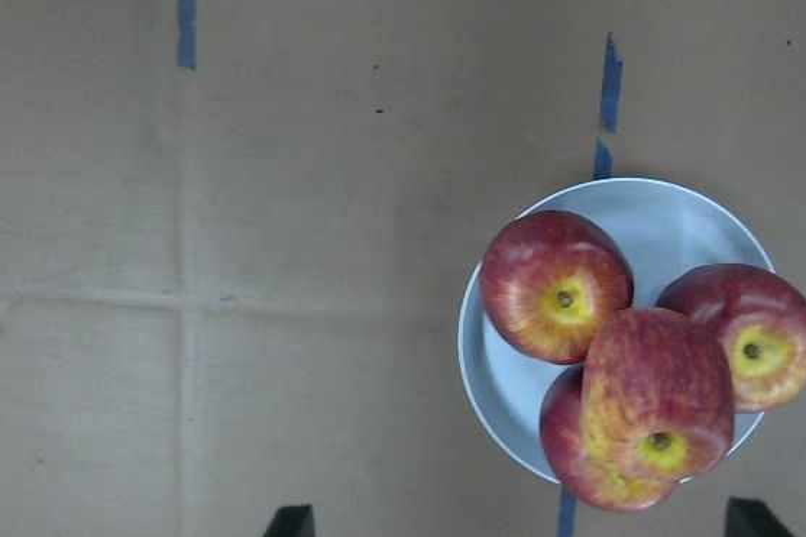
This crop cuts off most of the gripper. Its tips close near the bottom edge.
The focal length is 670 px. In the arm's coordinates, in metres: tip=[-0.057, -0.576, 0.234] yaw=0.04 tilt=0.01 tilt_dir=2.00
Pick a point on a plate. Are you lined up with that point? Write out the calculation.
Plate: at (651, 216)
Where the gripper would land: (491, 340)
Gap right in the image ≈ 0.090 m
Gap up in the image ≈ 0.068 m
Image right, in the arm's axes = (cos(yaw), sin(yaw)) = (cos(0.04), sin(0.04)) = (0.999, 0.040)
Image up, in the arm's axes = (-sin(yaw), cos(yaw)) = (-0.040, 0.999)
Move = gap right × image right + gap up × image up = 0.090 × (0.999, 0.040) + 0.068 × (-0.040, 0.999) = (0.087, 0.072) m
Goal = tip + move = (-0.057, -0.576) + (0.087, 0.072) = (0.030, -0.504) m
Length of the move = √(0.087² + 0.072²) = 0.113 m
Lined up (within 0.02 m)? 0.113 ≥ 0.02, so no
